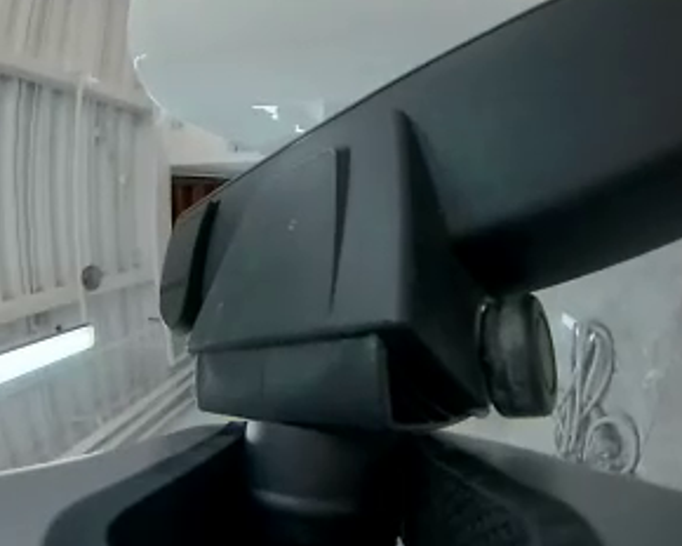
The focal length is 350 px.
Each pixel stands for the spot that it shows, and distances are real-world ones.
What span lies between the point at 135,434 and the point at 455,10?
3.867 meters

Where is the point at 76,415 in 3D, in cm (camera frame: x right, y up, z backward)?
(-234.8, -130.8, -261.9)

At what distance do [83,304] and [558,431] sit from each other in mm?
3095

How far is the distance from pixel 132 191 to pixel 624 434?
393.5cm

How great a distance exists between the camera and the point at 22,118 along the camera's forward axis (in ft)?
6.295

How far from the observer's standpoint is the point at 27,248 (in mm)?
2125

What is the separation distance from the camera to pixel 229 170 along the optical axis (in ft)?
11.833

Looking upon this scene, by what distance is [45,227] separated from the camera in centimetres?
227.6

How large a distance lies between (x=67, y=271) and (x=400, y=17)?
3268mm

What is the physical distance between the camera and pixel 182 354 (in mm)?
3752

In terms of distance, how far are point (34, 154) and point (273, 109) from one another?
113.37 inches

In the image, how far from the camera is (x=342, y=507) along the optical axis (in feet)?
0.254

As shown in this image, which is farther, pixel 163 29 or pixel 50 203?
pixel 50 203

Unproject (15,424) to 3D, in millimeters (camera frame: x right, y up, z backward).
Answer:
(-2453, -1196, -2001)

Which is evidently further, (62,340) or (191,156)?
(191,156)

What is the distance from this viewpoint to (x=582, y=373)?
0.423m

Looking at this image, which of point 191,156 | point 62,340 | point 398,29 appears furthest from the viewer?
point 191,156

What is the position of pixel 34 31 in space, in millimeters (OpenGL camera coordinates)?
(-2303, 1801, -1801)

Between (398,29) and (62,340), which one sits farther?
(62,340)

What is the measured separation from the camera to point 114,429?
265.5 cm

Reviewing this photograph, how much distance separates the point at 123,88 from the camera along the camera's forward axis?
2661 mm

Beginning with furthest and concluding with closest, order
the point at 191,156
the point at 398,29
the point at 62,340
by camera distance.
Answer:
the point at 191,156 > the point at 62,340 > the point at 398,29

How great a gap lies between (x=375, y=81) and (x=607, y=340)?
0.407 metres
